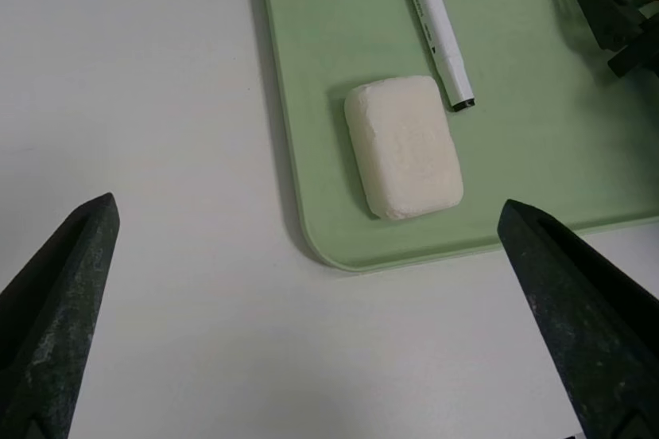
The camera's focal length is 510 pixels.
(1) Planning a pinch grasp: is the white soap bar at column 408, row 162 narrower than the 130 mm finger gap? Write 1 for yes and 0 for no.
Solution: 1
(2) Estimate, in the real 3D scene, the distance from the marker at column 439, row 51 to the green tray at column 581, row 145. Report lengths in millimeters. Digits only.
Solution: 142
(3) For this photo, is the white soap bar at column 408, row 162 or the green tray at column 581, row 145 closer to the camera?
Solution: white soap bar
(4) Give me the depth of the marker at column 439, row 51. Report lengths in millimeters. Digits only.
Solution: 345
